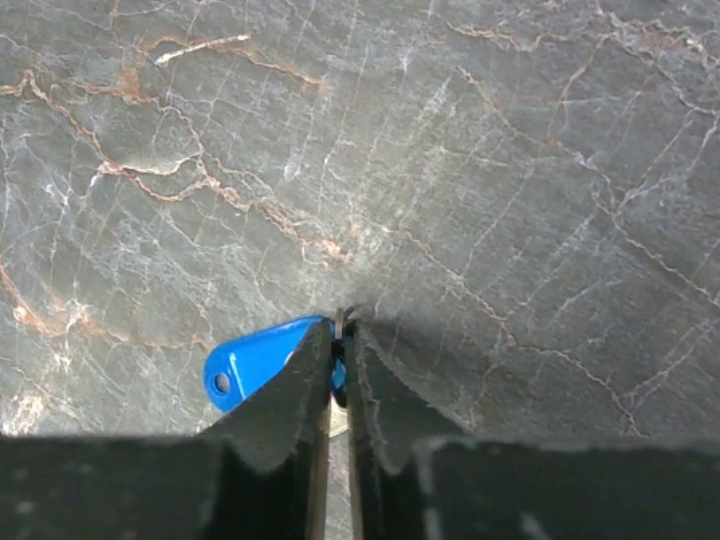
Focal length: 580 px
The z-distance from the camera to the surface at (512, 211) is 13.9 centimetres.
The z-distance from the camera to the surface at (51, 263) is 19.7 centimetres.
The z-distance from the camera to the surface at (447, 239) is 14.5 centimetres.
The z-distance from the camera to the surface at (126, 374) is 18.7 centimetres.
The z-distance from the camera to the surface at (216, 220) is 17.1 centimetres.
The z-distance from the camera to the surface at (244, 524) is 4.2 centimetres.
